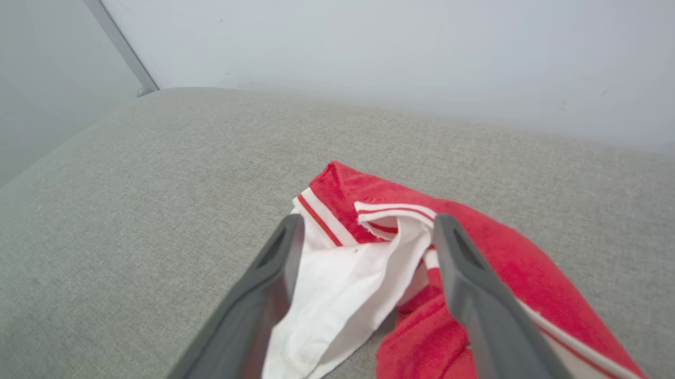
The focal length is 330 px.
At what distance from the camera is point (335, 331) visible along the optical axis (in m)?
0.16

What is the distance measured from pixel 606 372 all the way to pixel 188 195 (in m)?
0.32

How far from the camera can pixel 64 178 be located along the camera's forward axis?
0.40m

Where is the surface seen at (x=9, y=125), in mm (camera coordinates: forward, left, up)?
(726, 695, 135)

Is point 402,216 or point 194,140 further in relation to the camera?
point 194,140

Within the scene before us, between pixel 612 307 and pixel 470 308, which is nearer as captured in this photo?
pixel 470 308

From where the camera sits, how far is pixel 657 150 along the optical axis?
1.168ft

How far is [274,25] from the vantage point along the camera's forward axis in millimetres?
567

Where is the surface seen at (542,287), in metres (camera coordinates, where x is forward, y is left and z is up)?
(0.116, -0.077, -0.037)

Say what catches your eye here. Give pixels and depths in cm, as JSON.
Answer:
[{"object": "garment", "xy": [340, 289], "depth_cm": 17.3}]

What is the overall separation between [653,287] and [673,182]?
104mm

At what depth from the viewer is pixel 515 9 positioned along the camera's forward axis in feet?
1.16

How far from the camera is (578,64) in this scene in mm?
350

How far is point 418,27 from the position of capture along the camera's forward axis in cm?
43.2

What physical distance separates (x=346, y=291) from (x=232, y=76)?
0.67 m

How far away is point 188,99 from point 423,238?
473 millimetres

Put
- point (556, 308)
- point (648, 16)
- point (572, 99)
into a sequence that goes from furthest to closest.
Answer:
point (572, 99) → point (648, 16) → point (556, 308)

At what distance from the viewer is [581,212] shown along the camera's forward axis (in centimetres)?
20.5
